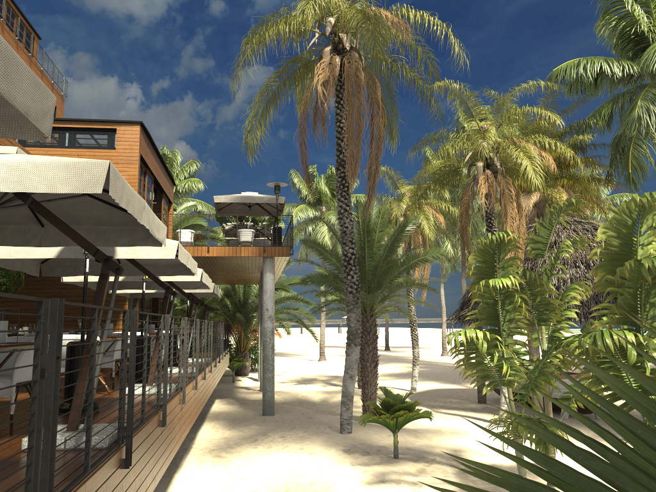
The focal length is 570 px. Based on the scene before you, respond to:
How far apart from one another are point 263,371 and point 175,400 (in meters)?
10.6

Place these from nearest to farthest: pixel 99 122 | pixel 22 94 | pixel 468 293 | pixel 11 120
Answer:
pixel 22 94 → pixel 11 120 → pixel 99 122 → pixel 468 293

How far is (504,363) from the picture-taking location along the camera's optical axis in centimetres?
780

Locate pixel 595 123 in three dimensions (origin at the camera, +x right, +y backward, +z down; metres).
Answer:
(10.94, -23.23, -4.57)

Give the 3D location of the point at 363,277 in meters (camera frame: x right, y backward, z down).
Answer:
(0.98, -15.72, 1.16)

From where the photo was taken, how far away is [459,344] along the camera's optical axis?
7378mm

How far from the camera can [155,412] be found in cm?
564

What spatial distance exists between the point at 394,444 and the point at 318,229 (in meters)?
39.2

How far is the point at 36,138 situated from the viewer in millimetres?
2490

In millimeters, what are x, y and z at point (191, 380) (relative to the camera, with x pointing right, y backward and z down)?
(-2171, -9016, 2302)

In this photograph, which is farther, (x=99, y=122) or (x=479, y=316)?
(x=99, y=122)

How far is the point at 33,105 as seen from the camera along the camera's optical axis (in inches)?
89.2

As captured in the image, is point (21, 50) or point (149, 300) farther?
point (21, 50)

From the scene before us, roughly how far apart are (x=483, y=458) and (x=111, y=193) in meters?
10.2

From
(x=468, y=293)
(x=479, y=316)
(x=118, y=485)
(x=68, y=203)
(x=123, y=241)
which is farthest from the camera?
(x=468, y=293)

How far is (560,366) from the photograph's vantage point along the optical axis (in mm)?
8145

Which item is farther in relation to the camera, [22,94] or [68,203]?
[68,203]

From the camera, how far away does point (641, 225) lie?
586cm

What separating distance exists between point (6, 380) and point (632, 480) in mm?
5015

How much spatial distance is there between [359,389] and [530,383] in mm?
15856

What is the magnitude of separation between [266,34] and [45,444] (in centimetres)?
1425

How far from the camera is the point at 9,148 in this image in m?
4.30

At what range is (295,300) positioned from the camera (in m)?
31.5
